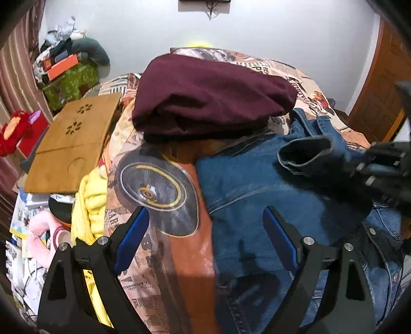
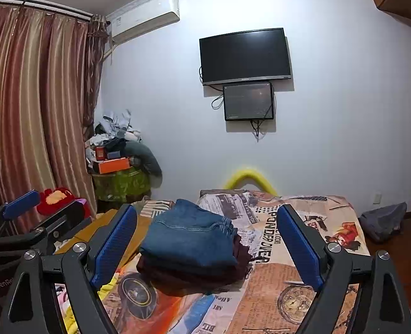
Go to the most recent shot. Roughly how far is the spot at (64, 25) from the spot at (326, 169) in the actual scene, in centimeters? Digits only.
278.5
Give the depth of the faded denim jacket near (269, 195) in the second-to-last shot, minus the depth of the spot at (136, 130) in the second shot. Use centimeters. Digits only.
-163.6
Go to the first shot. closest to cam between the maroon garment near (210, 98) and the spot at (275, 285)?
spot at (275, 285)
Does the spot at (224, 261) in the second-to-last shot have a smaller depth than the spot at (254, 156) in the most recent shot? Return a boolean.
True
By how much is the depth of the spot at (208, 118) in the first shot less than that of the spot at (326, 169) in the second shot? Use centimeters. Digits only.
116.1
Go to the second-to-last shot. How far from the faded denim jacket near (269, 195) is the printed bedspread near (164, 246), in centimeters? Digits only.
15.4
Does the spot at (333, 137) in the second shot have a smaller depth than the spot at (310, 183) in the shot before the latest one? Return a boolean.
False
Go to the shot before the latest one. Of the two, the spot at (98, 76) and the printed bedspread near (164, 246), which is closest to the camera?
printed bedspread near (164, 246)
